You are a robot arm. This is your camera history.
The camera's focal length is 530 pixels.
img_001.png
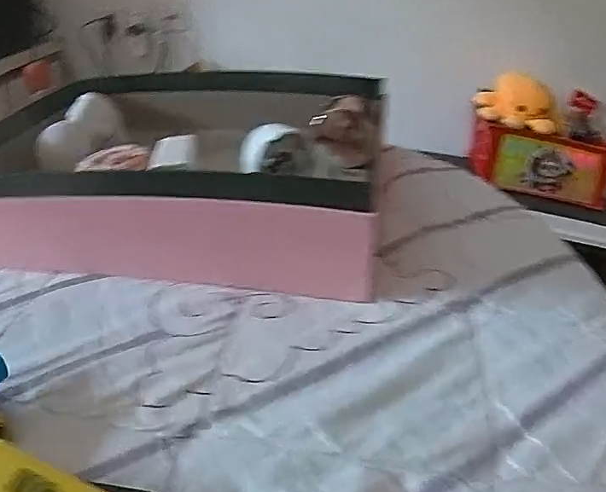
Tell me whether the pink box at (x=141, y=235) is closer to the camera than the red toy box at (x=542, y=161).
Yes
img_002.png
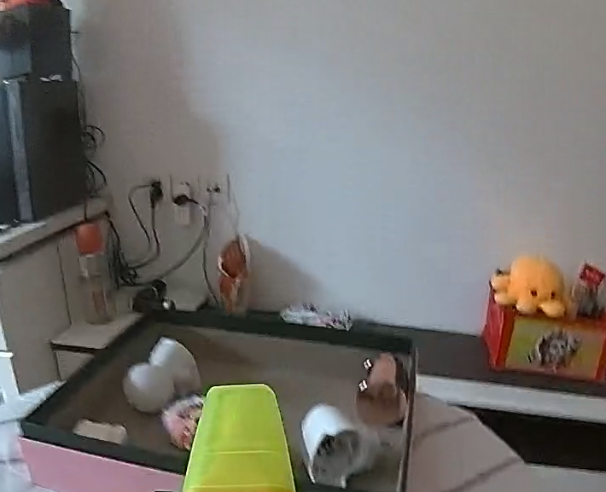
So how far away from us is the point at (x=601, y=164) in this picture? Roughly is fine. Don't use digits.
One hundred twenty-five centimetres
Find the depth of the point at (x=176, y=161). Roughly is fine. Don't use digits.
One hundred forty-three centimetres
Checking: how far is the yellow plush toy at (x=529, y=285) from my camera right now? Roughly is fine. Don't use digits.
One hundred seventeen centimetres
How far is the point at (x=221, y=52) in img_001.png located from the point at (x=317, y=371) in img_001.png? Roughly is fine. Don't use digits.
One hundred twenty-four centimetres
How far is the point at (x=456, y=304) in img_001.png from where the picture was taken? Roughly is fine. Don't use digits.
Twenty-four centimetres
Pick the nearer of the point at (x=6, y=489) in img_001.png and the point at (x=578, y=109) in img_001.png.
The point at (x=6, y=489) in img_001.png
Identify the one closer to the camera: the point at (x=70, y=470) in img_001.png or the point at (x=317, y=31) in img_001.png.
The point at (x=70, y=470) in img_001.png
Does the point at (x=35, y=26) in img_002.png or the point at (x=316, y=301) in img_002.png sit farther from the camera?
The point at (x=316, y=301) in img_002.png
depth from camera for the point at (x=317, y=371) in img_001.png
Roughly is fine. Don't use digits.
Twenty centimetres
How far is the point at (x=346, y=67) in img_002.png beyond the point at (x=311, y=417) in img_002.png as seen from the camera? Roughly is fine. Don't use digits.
Ninety-four centimetres
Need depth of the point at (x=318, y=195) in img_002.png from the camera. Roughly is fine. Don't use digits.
One hundred forty centimetres
